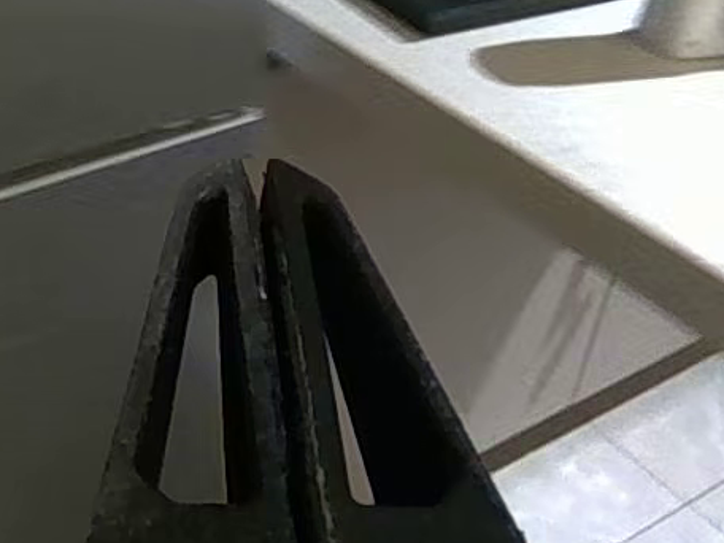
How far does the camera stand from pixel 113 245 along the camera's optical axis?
0.704m

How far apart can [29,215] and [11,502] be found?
260 mm

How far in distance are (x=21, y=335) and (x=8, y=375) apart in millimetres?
34

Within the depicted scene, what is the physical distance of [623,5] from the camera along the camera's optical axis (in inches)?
30.79

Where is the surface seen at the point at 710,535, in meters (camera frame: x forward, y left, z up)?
(1.472, -0.443, -0.345)

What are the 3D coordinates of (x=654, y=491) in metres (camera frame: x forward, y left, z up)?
(1.508, -0.384, -0.297)

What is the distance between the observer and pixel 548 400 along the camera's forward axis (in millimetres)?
1436

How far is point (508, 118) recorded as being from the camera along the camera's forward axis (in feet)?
2.099

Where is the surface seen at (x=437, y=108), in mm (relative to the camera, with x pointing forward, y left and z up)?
(651, -43, 101)

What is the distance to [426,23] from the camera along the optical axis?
0.713 meters

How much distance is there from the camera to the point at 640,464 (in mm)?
1541

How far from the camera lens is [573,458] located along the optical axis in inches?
60.28

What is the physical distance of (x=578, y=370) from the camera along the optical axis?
1.443 meters

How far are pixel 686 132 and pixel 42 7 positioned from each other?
1.268 ft

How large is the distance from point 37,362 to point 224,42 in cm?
26.3

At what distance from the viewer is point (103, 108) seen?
0.636 meters
